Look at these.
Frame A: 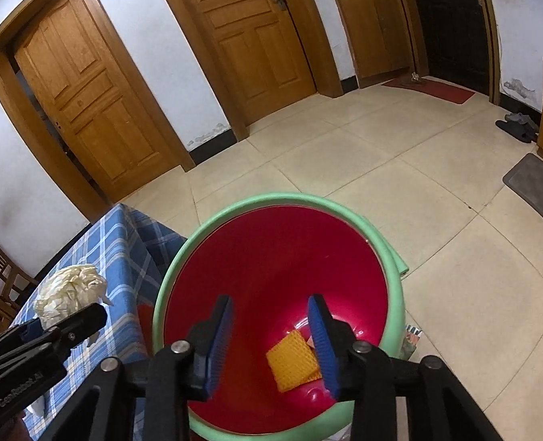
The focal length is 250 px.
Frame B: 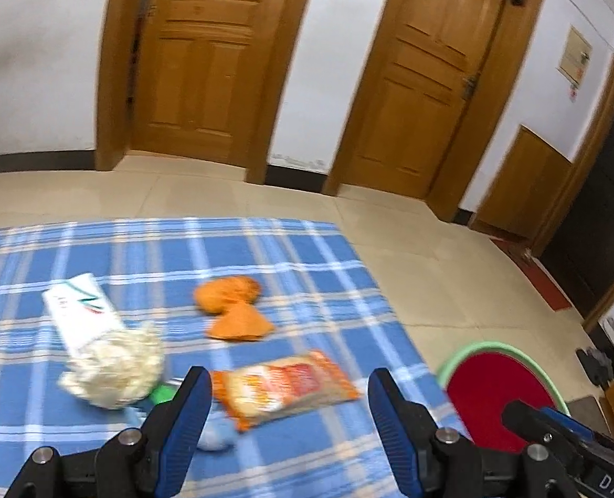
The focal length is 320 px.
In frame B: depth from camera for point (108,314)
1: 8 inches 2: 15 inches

1

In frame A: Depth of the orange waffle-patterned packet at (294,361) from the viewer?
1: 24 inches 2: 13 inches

2

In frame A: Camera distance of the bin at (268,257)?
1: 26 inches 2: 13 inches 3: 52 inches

2

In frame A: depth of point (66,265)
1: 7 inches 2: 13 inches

2

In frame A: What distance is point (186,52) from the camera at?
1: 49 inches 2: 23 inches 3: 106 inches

1

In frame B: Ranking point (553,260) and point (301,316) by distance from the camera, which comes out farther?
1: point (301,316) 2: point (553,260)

2

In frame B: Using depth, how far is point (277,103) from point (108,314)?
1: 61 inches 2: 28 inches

1

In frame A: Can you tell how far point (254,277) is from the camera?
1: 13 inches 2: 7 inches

1

